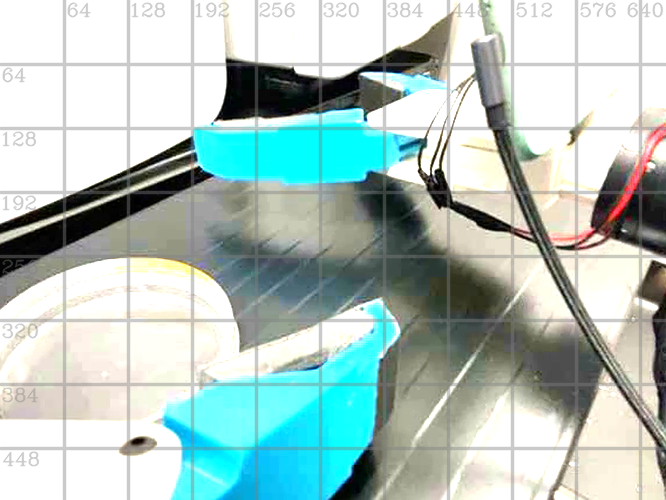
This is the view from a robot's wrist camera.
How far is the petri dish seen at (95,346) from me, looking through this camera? 22.8 centimetres or so.
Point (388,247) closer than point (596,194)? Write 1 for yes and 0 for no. 0
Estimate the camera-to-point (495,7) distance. Around 15.7 centimetres.
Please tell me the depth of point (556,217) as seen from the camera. That's 34.7 centimetres.
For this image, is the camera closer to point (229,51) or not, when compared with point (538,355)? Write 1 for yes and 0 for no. 0
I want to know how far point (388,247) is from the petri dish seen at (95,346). It comes to 16.4 centimetres.
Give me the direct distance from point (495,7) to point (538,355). Best guess: 15.1 centimetres.
